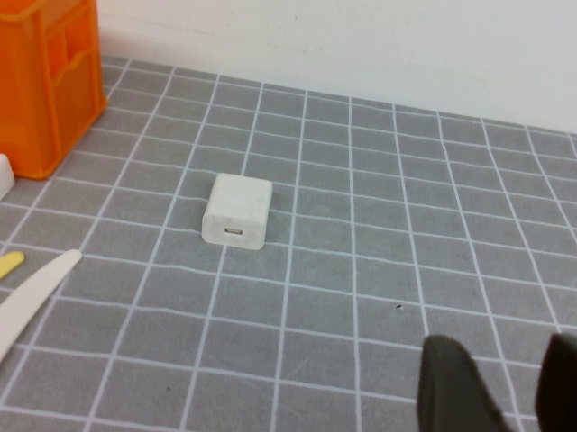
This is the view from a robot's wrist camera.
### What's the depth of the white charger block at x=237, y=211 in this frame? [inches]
Approximately 15.3 in.

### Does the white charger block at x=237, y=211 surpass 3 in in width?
No

